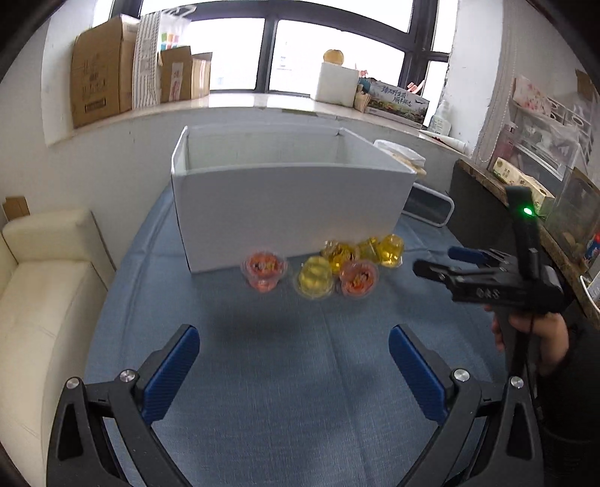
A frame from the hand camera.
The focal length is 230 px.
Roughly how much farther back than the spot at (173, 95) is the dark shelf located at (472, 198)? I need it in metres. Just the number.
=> 0.158
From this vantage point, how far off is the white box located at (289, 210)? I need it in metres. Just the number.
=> 0.230
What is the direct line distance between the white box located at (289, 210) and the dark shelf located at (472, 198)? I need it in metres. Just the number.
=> 0.906
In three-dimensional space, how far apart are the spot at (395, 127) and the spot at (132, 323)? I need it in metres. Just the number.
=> 0.757
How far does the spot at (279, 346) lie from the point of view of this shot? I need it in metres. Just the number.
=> 0.198
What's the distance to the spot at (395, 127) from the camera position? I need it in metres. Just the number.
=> 0.564
